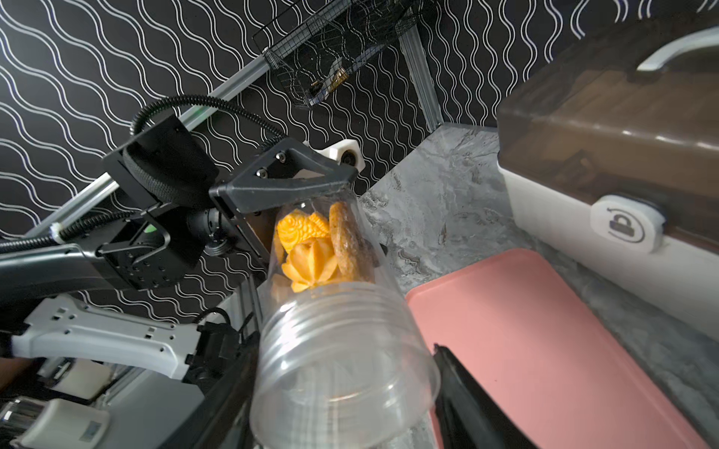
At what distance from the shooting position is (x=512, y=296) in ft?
1.187

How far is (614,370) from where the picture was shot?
10.53 inches

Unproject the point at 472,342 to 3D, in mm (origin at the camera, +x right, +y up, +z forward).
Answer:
(172, -160, 349)

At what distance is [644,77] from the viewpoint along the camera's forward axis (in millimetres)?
228

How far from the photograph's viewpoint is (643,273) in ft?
0.902

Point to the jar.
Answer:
(342,350)

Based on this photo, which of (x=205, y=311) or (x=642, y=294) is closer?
(x=642, y=294)

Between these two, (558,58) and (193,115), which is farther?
(193,115)

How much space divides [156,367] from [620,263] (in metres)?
0.614

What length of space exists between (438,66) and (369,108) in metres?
0.211

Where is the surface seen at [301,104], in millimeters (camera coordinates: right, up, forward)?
(-116, 263, 617)

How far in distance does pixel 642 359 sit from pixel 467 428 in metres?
0.348

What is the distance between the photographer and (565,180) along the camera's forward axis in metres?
0.282

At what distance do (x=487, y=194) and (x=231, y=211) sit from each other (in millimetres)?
489

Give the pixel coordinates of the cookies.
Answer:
[311,249]

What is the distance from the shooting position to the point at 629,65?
0.810 feet

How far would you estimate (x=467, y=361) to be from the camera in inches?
13.30

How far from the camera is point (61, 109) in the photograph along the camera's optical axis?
0.444 m

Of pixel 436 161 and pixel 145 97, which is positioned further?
pixel 436 161
